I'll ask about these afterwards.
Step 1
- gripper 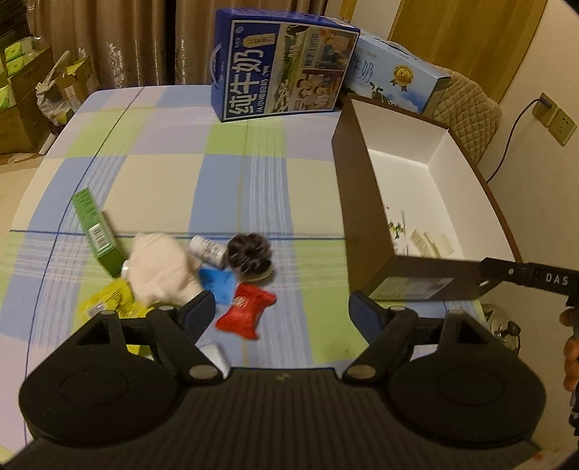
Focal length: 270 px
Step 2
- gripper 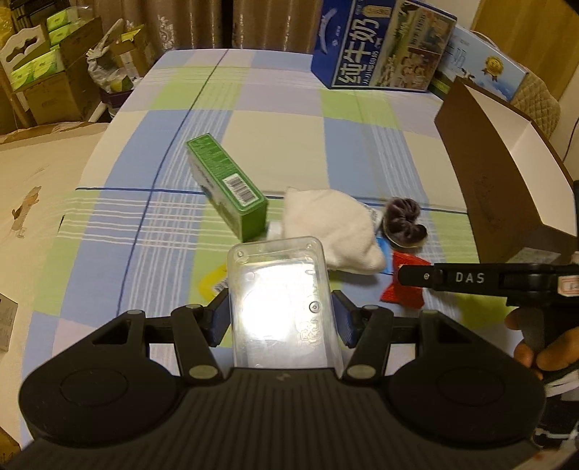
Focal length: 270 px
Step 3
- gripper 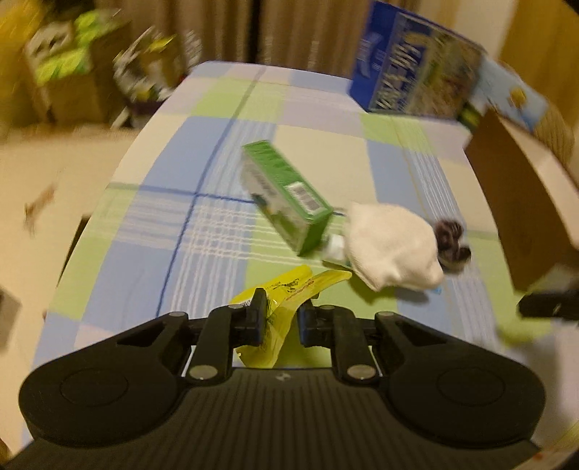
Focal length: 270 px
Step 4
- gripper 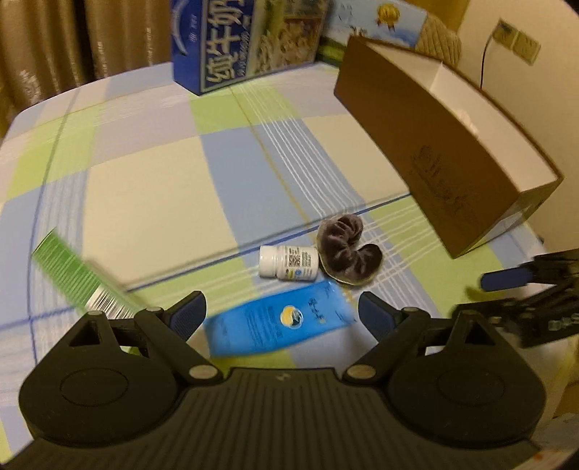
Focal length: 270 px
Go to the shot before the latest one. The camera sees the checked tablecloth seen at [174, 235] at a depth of 26.4 centimetres.
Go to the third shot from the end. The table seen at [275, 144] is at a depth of 36.6 centimetres.
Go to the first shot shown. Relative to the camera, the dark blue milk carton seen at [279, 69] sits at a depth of 46.0 centimetres.
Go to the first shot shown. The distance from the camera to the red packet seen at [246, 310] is 28.5 centimetres.
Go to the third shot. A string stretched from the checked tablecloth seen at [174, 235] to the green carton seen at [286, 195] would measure 12.3 centimetres.
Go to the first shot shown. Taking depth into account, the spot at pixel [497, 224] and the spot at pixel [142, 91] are 81.6 centimetres apart.
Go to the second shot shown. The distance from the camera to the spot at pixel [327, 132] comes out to 39.6 centimetres.
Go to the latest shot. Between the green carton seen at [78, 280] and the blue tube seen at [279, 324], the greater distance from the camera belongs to the blue tube.
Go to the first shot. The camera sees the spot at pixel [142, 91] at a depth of 55.4 centimetres.
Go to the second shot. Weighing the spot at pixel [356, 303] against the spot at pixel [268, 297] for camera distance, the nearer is the spot at pixel [268, 297].
